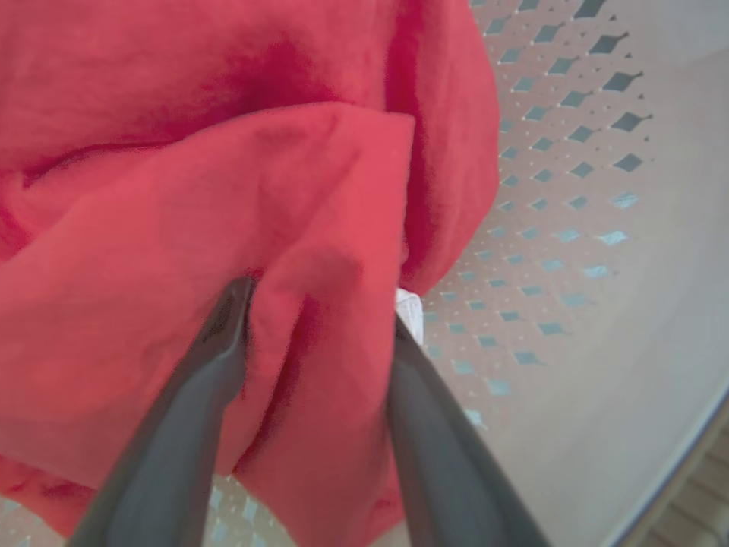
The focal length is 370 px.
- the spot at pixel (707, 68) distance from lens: 104 millimeters
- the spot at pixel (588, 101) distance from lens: 128 millimeters
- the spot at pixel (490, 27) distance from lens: 136 millimeters
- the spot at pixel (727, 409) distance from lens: 77 millimeters
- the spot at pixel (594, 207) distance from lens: 130 millimeters
